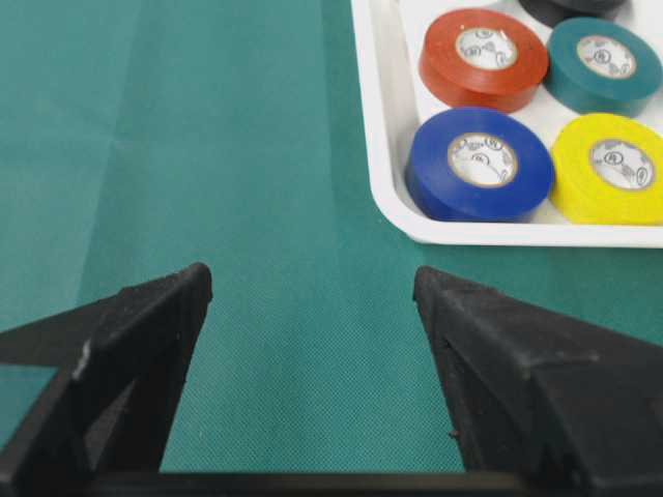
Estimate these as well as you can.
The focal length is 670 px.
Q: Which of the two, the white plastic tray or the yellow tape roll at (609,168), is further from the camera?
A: the white plastic tray
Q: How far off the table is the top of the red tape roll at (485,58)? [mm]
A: 22 mm
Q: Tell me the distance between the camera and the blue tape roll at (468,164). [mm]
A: 356 mm
